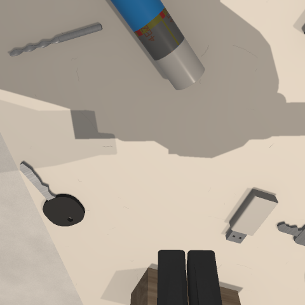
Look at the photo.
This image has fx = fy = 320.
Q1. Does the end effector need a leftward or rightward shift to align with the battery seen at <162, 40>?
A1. left

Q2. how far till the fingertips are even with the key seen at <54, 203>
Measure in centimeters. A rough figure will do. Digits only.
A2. 7

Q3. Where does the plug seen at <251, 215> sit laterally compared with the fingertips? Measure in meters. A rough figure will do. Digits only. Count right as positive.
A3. 0.05

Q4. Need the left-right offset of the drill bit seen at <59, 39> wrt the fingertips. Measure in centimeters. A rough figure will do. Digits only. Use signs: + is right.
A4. -6

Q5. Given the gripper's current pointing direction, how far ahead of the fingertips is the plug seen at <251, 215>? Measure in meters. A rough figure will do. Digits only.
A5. 0.07

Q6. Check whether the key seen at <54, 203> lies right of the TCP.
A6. no

